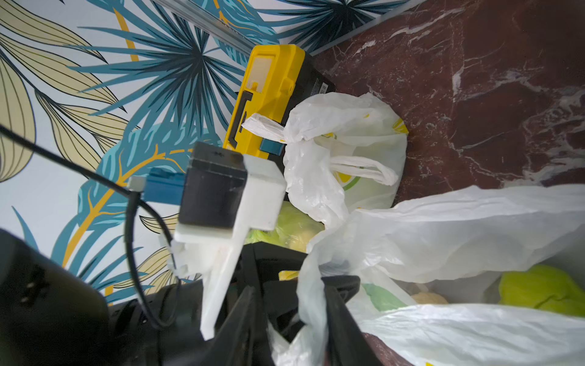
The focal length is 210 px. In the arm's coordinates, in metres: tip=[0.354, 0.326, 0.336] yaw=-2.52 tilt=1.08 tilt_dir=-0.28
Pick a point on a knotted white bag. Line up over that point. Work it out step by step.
Knotted white bag: pixel (345, 149)
Going straight down, the gripper lands at: (456, 266)
Error right in the image ~ -0.089 m
Error up in the image ~ 0.164 m
Image right, in the arm's axes = (cos(yaw), sin(yaw)) = (cos(-2.52), sin(-2.52)) = (-0.813, -0.582)
Image up, in the arm's axes = (-sin(yaw), cos(yaw)) = (0.582, -0.813)
Move = error right * image right + error up * image up = -0.089 * (-0.813, -0.582) + 0.164 * (0.582, -0.813) = (0.168, -0.082) m
Target = tip + move = (0.354, 0.326) + (0.168, -0.082) = (0.522, 0.244) m
Distance to move = sqrt(0.168**2 + (-0.082)**2) = 0.187 m
Lined up before the move (within 0.02 m)? 0.187 >= 0.02, so no
